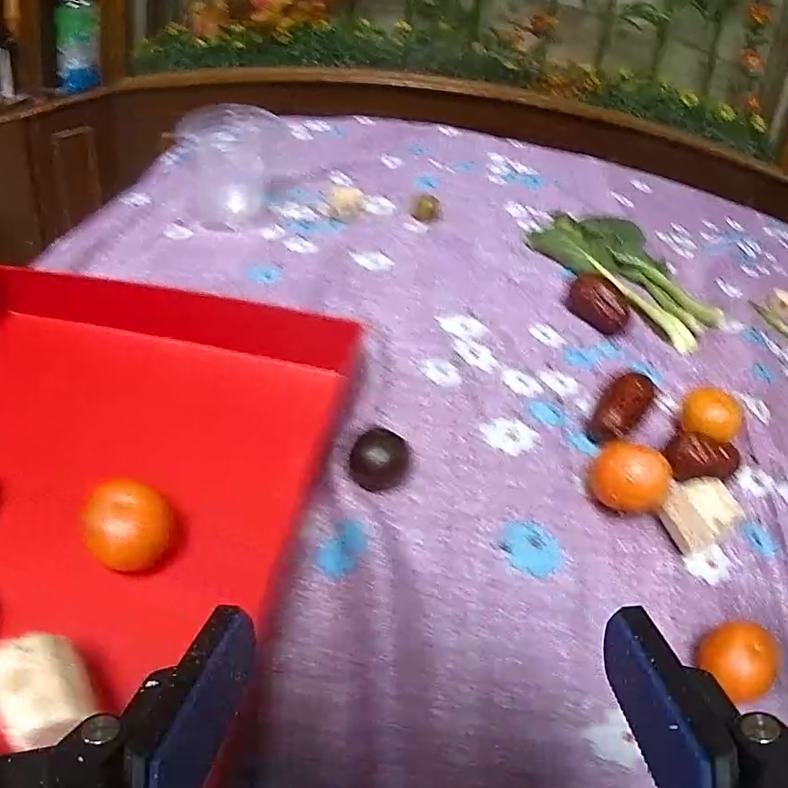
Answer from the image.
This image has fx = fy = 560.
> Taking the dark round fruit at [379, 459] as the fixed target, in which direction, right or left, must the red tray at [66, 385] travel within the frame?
right
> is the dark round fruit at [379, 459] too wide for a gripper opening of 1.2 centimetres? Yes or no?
yes
